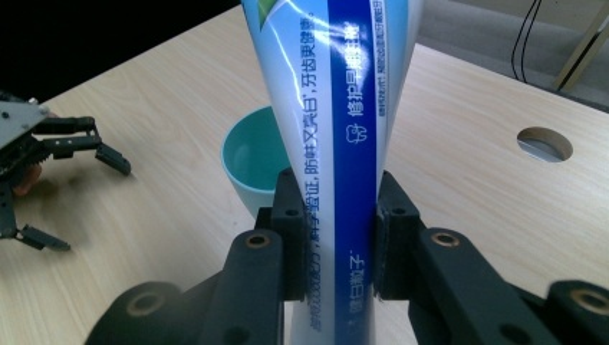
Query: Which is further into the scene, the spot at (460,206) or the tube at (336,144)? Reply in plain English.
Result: Between the spot at (460,206) and the tube at (336,144), the one lying at greater depth is the spot at (460,206).
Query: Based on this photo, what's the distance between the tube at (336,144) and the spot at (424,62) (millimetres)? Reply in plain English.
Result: The straight-line distance between the tube at (336,144) and the spot at (424,62) is 407 mm.
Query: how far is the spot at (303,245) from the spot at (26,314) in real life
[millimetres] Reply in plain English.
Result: The distance from the spot at (26,314) to the spot at (303,245) is 326 mm.
